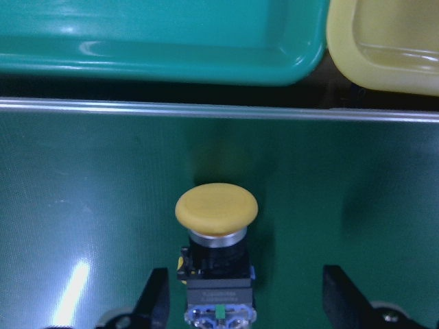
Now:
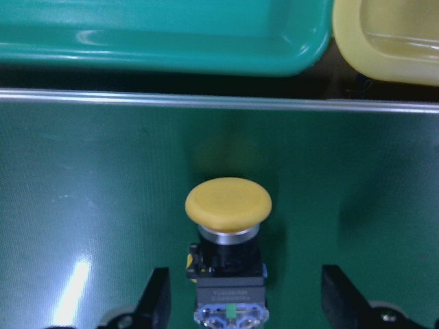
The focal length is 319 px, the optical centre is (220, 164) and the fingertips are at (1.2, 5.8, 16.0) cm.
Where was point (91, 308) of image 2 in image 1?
[86, 310]
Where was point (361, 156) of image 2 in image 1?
[354, 162]
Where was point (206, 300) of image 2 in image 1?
[195, 301]
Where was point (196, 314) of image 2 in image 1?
[186, 315]
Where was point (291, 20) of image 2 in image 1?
[287, 32]
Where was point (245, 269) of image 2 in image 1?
[233, 271]
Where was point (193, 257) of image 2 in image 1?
[184, 259]
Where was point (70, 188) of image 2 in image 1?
[65, 193]
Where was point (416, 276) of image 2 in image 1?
[411, 275]
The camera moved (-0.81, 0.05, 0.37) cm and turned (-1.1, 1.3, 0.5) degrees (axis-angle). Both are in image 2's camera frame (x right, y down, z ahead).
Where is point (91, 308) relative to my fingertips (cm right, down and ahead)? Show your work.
In image 1: (86, 310)
Lens distortion: small
With the camera's turn undone = (86, 310) rotated by (1.1, -1.3, -0.5) degrees = (80, 305)
Disparity in x = 80 − 91 = -11 px
Pixels from centre = 80 − 220 = -140 px
Depth = (focal length × move right − pixels from centre × move ahead) / disparity = (319 × (-0.81) − (-140) × 0.37) / (-11) = (-258.39 − (-51.8)) / (-11) = -206.59 / (-11) = 18.8 cm
Right of the camera = (x − centre x) × depth / focal length = (91 − 220) × 18.8 / 319 = -7.6 cm
Down from the camera = (y − centre y) × depth / focal length = (308 − 164) × 18.8 / 319 = 8.5 cm
From the fingertips = (right, down, depth) − fingertips = (-7.6, 8.5, 18.8) − (1.2, 5.8, 16.0) = (-8.8, 2.7, 2.8) cm
Would the fingertips close on that exact spot? no
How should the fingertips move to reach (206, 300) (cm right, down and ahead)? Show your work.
In image 1: (195, 301)
Lens distortion: small
With the camera's turn undone = (195, 301) rotated by (1.1, -1.3, -0.5) degrees = (189, 294)
Disparity in x = 189 − 206 = -17 px
Pixels from centre = 189 − 220 = -31 px
Depth = (focal length × move right − pixels from centre × move ahead) / disparity = (319 × (-0.81) − (-31) × 0.37) / (-17) = (-258.39 − (-11.47)) / (-17) = -246.92 / (-17) = 14.5 cm
Right of the camera = (x − centre x) × depth / focal length = (206 − 220) × 14.5 / 319 = -0.6 cm
Down from the camera = (y − centre y) × depth / focal length = (300 − 164) × 14.5 / 319 = 6.2 cm
From the fingertips = (right, down, depth) − fingertips = (-0.6, 6.2, 14.5) − (1.2, 5.8, 16.0) = (-1.8, 0.4, -1.5) cm
Would the fingertips close on that exact spot? yes
